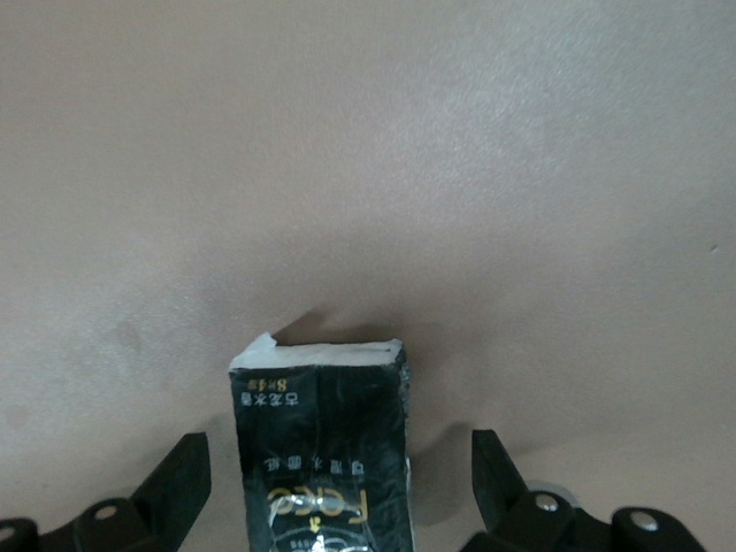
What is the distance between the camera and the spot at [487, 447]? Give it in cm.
13.4 cm
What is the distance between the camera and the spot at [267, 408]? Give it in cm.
13.4 cm
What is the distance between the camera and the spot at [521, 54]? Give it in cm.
13.8 cm
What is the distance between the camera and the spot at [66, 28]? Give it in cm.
14.8 cm
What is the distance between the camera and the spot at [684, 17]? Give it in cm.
13.2 cm
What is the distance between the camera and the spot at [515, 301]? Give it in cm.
14.7 cm
